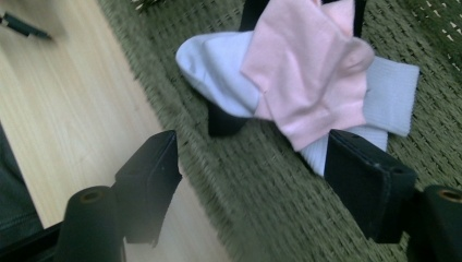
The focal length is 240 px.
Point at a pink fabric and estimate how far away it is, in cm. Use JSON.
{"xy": [306, 60], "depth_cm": 19.4}
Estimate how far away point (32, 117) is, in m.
0.27
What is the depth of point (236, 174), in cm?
23.6
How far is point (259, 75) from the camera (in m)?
0.21
